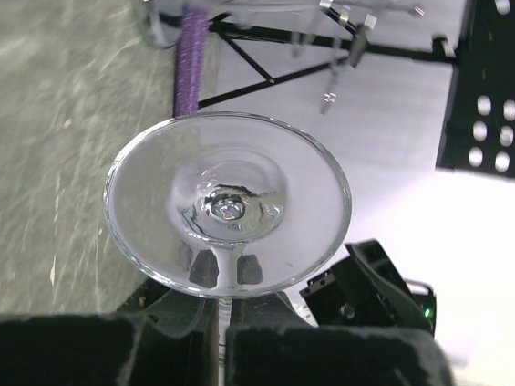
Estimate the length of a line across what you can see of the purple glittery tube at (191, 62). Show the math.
Physical span ≈ 4.0 cm
Opposite edges: (176, 61), (202, 64)
Span in the image = √((202 − 176)² + (64 − 61)²) = 26 px
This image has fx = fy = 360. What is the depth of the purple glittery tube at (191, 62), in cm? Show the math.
Distance = focal length × physical span ÷ span in the image = 360 × 4.0 ÷ 26 = 55.4 cm
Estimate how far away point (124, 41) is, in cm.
38.3
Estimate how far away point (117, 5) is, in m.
0.356
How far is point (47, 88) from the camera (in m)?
0.280
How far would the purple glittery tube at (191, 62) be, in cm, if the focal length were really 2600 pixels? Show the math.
Distance = focal length × physical span ÷ span in the image = 2600 × 4.0 ÷ 26 = 400.0 cm
